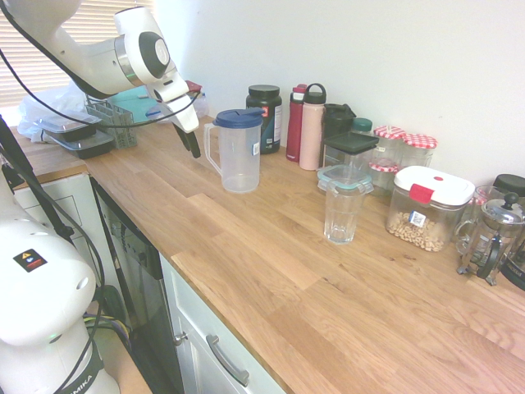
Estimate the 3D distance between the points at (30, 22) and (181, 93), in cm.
29.2
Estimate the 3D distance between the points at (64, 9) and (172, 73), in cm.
30.2
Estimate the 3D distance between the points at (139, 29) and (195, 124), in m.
0.209
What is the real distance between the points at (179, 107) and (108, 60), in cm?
15.8
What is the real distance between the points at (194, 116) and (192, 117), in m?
0.004
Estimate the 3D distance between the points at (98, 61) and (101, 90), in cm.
5.6
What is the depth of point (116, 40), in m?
0.592
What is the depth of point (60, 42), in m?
0.515
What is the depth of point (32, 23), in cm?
44.0
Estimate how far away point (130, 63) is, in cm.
59.0
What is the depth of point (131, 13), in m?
0.624
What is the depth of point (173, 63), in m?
0.718
